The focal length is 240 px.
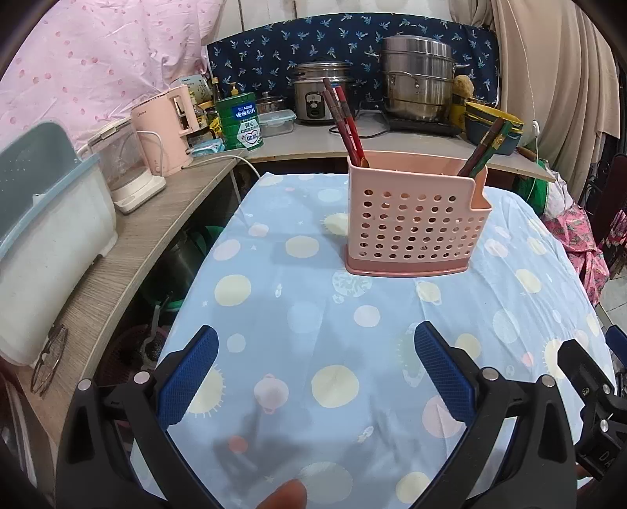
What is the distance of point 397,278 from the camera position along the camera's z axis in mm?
300

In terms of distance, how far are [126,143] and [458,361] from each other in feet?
2.613

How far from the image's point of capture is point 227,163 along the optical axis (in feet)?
1.844

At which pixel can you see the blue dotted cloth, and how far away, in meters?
(313, 313), 0.275 meters

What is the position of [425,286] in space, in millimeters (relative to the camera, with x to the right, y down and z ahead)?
(144, 42, 286)

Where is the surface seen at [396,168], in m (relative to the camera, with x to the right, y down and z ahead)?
(0.100, -0.105, 0.269)

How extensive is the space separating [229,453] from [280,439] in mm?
55

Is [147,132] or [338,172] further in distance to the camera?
[338,172]

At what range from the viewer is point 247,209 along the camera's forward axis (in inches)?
17.65

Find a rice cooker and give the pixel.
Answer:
(317, 94)

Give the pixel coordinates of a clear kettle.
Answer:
(121, 168)

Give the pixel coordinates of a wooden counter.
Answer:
[129, 250]

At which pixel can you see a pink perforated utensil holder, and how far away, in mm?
[415,219], 251 mm

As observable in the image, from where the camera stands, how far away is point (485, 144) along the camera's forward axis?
0.184 meters

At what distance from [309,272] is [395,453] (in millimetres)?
242

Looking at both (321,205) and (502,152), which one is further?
(502,152)

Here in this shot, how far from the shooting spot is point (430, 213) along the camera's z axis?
239mm

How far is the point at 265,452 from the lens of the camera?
0.537 feet

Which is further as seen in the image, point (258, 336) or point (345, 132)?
point (258, 336)

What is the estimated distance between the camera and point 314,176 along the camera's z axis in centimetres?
53.1

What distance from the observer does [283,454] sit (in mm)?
162

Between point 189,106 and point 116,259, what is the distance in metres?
0.451

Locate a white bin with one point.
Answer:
(43, 242)
